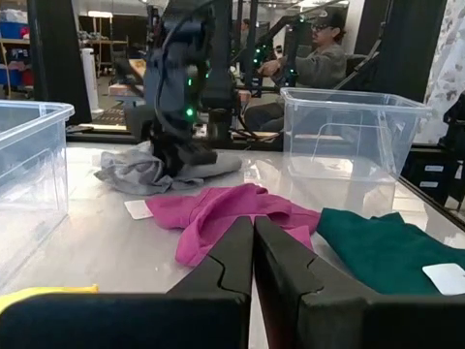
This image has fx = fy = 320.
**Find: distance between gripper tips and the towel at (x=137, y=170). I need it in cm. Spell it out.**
Forty-two centimetres

